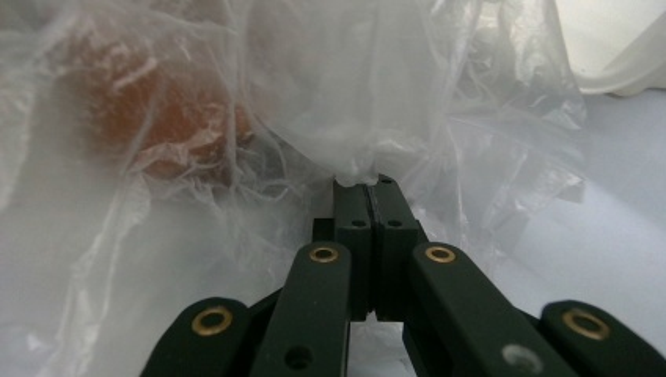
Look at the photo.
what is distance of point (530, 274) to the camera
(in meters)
Around 0.107 m.
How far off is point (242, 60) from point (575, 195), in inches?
Looks like 4.9 in.
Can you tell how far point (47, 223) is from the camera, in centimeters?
I'd estimate 9.9 cm.
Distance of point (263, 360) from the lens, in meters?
0.047 m.
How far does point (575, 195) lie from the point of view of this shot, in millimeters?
Point (575, 195) sits about 118 mm away.
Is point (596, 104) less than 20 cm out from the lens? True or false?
True
